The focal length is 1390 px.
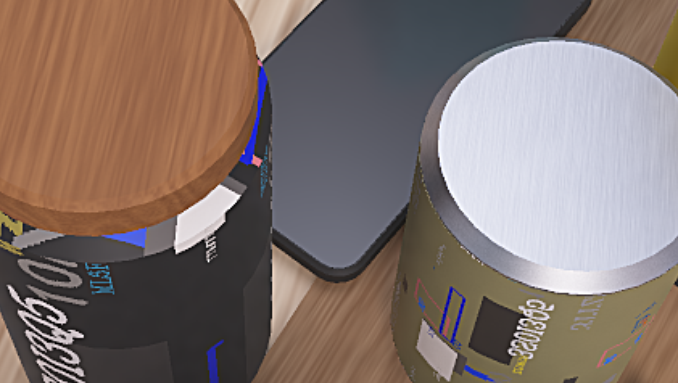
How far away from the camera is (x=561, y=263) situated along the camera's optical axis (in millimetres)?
331

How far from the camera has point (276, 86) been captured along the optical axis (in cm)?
47.2

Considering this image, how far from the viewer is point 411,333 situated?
40.6 cm

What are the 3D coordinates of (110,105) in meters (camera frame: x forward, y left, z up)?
(0.304, 0.050, 0.019)

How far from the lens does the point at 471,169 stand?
13.47 inches

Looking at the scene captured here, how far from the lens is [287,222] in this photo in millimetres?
447

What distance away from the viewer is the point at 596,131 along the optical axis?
0.349 m

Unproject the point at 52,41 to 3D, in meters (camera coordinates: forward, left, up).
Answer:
(0.311, 0.065, 0.034)

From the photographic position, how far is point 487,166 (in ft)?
1.124

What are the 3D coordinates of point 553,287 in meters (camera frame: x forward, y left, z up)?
(0.331, -0.050, -0.023)

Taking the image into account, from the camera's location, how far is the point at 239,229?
0.330 metres

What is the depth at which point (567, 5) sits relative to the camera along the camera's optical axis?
49.4cm
